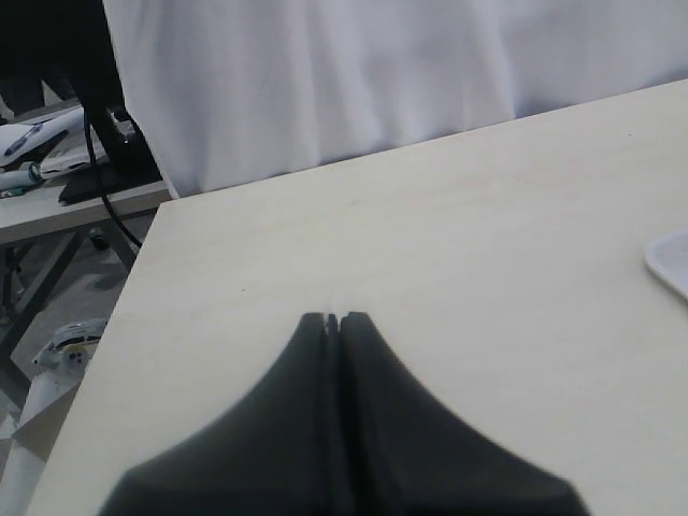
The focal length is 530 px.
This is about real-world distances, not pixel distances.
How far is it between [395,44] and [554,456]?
499mm

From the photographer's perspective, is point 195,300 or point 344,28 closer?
point 195,300

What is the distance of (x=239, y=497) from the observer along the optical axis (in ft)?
0.165

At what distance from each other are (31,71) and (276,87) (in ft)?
1.310

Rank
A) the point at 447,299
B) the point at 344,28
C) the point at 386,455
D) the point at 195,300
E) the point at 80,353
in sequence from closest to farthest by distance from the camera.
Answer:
the point at 386,455, the point at 447,299, the point at 195,300, the point at 344,28, the point at 80,353

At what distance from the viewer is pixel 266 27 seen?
63.1 centimetres

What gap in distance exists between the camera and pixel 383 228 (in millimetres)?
555

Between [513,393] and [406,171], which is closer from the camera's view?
[513,393]

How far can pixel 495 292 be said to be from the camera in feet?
1.423

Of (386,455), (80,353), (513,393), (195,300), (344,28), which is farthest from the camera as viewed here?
(80,353)

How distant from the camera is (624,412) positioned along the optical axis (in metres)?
0.322

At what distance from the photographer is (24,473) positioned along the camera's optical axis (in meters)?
0.470

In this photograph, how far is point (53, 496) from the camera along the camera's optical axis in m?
0.369

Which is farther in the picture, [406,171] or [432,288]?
[406,171]

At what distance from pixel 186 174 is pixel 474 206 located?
40.0cm

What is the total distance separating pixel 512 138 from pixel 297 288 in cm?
34.4

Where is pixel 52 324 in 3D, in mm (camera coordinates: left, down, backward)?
(1109, 345, -2047)

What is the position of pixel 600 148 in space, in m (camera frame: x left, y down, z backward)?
(-0.285, -0.094, -0.588)

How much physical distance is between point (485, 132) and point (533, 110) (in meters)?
0.077

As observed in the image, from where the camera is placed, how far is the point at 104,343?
503mm

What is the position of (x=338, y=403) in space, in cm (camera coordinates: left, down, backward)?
(0.1, 3.3, -10.4)

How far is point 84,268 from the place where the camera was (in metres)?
2.389

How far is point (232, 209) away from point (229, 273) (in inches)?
5.78
